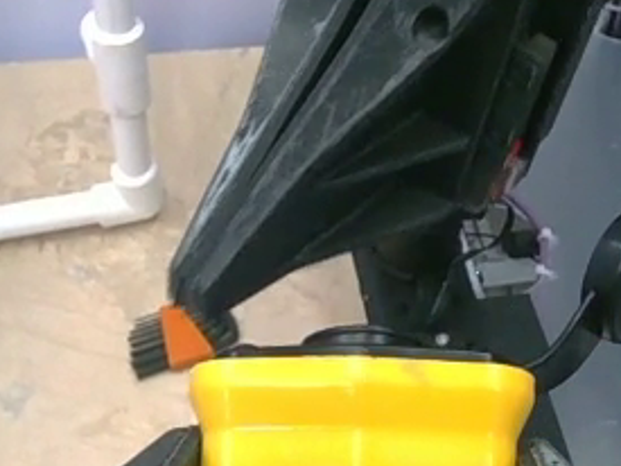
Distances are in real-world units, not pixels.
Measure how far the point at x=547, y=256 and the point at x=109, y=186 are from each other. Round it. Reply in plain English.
34 cm
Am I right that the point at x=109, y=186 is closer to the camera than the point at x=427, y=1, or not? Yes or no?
No
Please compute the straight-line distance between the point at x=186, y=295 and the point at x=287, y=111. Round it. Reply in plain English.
Roughly 5 cm in a straight line.
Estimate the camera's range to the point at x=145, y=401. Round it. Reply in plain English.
Somewhere near 67 cm.
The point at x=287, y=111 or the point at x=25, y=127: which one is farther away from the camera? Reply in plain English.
The point at x=25, y=127.
